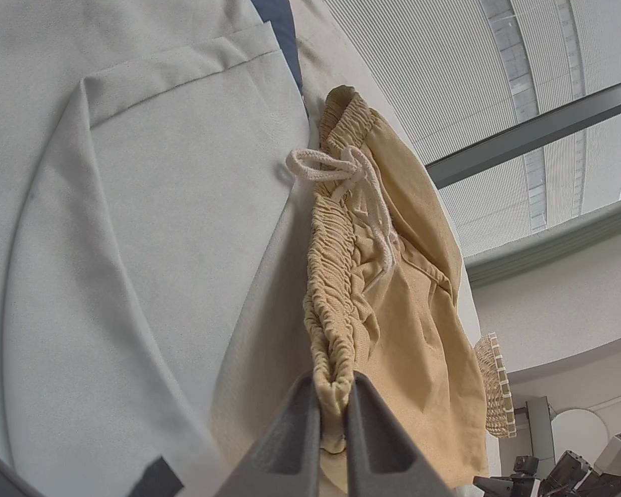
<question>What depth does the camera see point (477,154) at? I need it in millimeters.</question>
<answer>1219</answer>
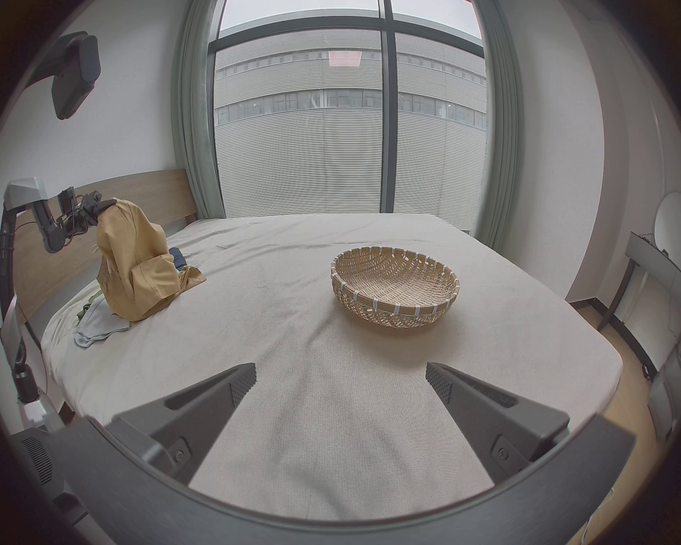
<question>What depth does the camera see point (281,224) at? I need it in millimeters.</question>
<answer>1070</answer>
